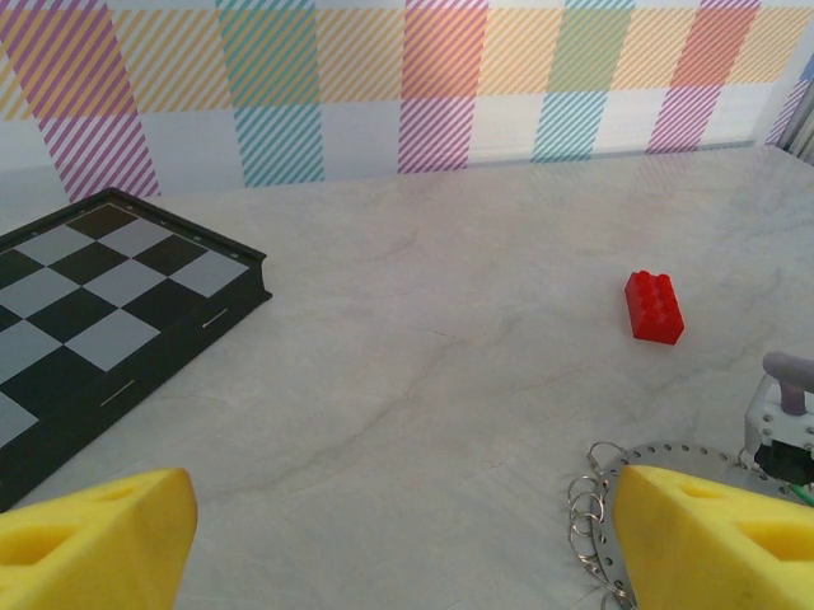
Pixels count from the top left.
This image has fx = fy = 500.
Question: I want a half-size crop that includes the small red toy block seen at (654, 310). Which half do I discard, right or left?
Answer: left

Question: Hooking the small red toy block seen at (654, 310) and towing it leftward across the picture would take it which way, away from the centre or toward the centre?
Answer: toward the centre

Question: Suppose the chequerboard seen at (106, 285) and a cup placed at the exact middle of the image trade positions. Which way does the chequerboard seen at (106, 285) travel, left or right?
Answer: right

